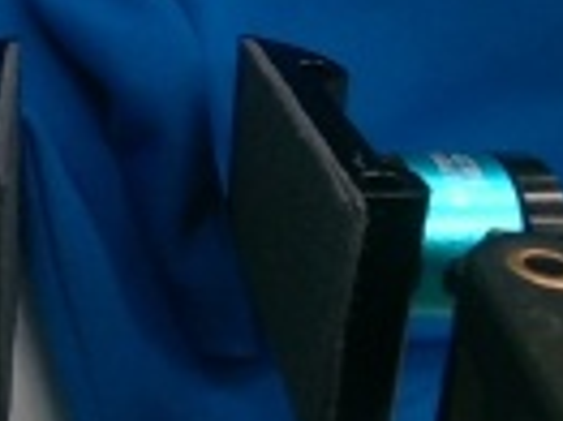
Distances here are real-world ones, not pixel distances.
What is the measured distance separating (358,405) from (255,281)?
0.019m

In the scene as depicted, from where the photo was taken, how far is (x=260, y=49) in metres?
0.102

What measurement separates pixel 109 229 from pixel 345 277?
0.106 feet

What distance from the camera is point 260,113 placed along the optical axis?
0.099 m

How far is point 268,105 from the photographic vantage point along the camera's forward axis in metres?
0.097

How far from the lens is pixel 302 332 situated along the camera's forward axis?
0.089m

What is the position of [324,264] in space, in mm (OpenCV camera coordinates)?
(3, 4, 84)

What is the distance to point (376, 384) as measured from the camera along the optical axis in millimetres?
86

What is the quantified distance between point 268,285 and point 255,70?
0.022m

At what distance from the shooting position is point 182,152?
108 millimetres

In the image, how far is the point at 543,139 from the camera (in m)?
0.157

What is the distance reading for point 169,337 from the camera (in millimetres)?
102

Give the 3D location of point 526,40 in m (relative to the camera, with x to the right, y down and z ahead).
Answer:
(0.039, -0.028, 0.165)

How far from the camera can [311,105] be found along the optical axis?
0.092 m

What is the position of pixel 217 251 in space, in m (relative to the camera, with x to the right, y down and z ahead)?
(-0.007, 0.004, 0.106)

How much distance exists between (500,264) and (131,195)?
0.043m
